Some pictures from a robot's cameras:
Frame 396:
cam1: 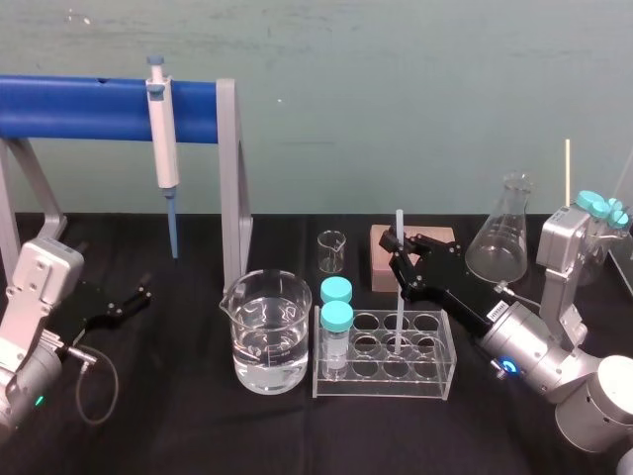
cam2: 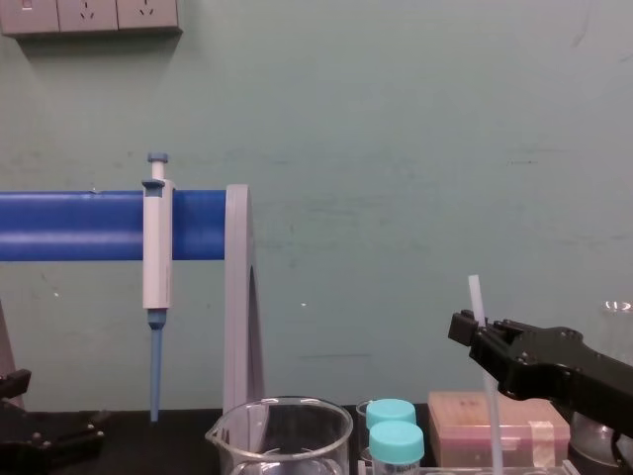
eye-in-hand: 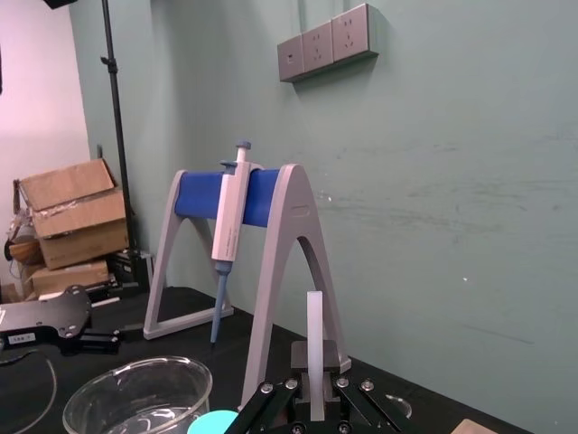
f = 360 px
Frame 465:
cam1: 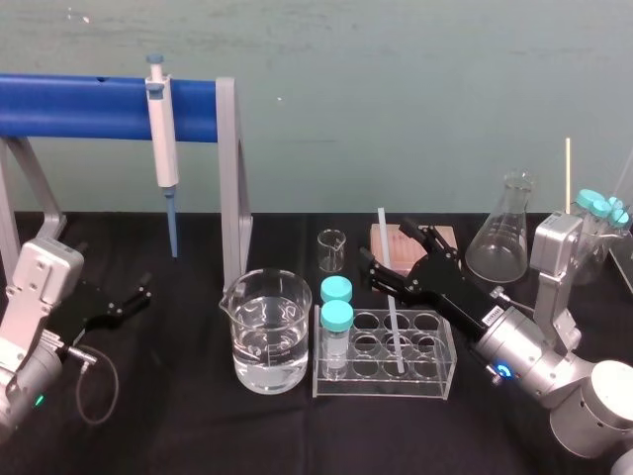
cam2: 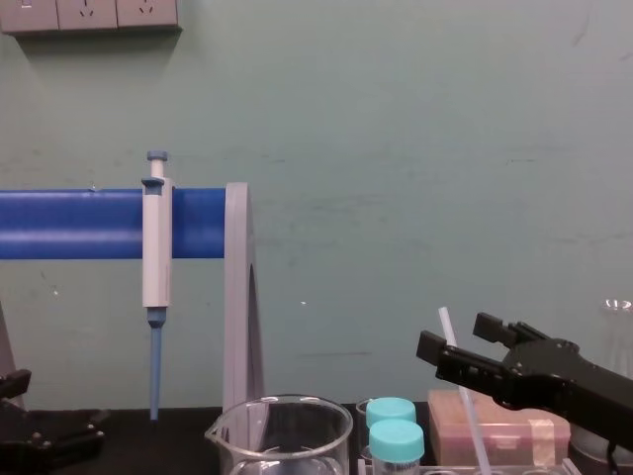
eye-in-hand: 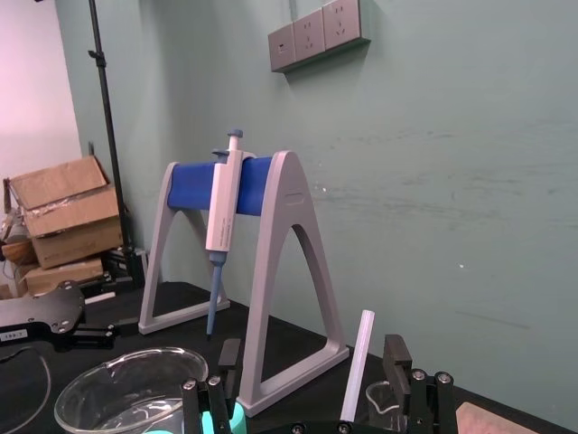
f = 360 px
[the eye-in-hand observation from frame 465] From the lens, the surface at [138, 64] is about 144.5 centimeters away.
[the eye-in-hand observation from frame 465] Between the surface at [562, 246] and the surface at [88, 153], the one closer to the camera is the surface at [562, 246].
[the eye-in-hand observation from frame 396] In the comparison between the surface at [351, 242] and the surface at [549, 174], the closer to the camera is the surface at [549, 174].
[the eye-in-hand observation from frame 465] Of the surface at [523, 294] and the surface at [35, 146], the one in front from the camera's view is the surface at [523, 294].
